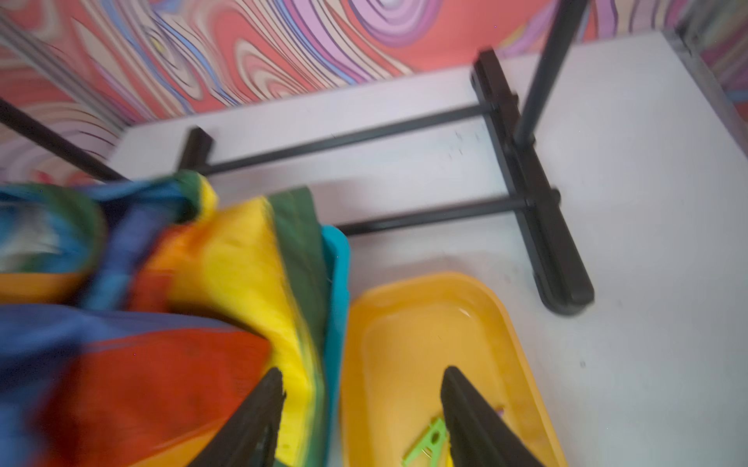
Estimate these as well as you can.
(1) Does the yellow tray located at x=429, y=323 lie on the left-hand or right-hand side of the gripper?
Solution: Measured against the claw, the yellow tray located at x=429, y=323 lies right.
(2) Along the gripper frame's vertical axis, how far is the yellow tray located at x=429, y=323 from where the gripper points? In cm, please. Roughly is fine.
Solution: The TCP, moving up or down in the gripper's own frame to center on the yellow tray located at x=429, y=323, needs to go 14 centimeters down.
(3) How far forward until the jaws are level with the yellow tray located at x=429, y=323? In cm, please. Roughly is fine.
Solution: Ignoring sideways offset, the yellow tray located at x=429, y=323 is ahead of the fingertips along the tool axis by 17 centimeters.
